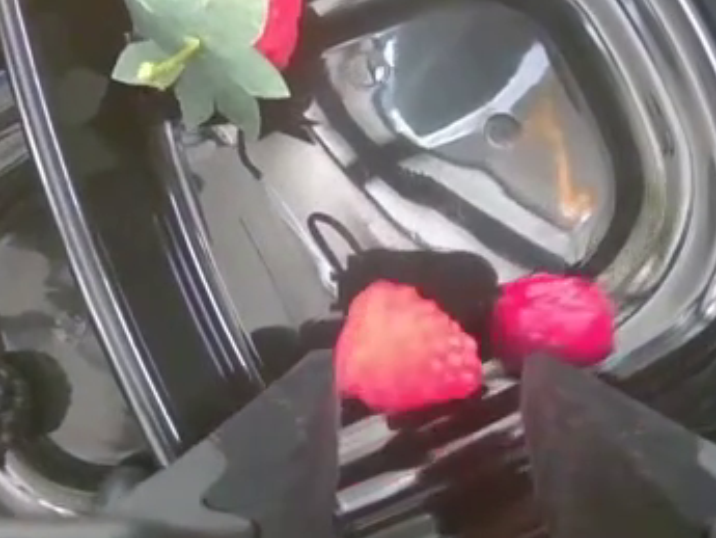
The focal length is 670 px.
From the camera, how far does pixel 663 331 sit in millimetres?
130

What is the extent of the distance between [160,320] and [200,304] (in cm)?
1.1

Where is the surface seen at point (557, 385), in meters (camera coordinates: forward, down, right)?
(0.092, 0.016, 0.028)

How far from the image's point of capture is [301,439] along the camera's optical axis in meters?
0.077

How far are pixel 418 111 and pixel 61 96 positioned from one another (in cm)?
6.9

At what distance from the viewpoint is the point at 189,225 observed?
0.138 m

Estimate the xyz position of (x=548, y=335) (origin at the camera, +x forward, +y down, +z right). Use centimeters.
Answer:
(12.0, 1.2, 3.4)

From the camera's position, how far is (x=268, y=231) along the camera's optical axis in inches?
5.54

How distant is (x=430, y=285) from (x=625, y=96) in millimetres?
54

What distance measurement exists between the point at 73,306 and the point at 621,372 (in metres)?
0.116

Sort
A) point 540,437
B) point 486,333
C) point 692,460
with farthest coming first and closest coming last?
point 486,333, point 540,437, point 692,460

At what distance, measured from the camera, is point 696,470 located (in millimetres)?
67

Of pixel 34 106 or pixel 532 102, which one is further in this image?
pixel 532 102

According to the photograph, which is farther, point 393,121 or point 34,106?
point 393,121

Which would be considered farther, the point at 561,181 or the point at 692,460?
the point at 561,181

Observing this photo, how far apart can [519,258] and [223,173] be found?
0.210 ft

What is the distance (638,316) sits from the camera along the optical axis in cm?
13.0

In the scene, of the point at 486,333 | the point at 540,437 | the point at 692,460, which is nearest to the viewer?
the point at 692,460

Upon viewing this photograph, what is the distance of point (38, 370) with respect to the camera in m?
0.149

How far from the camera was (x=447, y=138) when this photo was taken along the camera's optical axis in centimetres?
14.1

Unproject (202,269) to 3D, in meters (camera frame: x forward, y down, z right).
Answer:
(0.137, 0.000, -0.032)

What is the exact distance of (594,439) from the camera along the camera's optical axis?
0.078 m

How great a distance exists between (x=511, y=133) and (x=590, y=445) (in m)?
0.078
